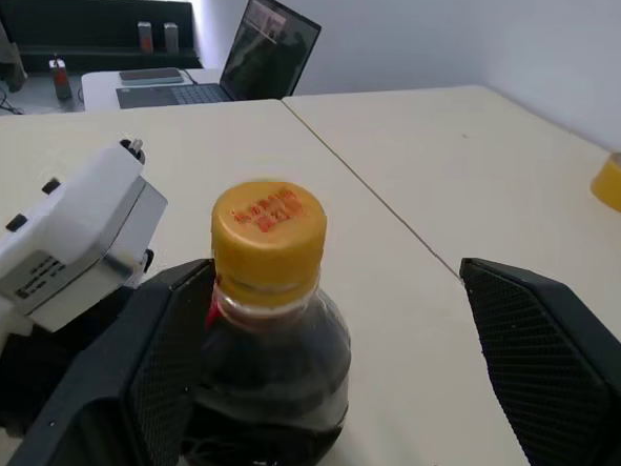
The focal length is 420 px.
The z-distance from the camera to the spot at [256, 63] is 91 cm.
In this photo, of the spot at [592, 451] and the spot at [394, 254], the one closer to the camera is the spot at [592, 451].
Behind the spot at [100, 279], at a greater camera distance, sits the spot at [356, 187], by 31 cm.
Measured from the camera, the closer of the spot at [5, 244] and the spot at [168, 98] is the spot at [5, 244].
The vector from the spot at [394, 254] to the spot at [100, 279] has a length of 26 cm.
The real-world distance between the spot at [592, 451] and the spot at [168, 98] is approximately 99 cm.
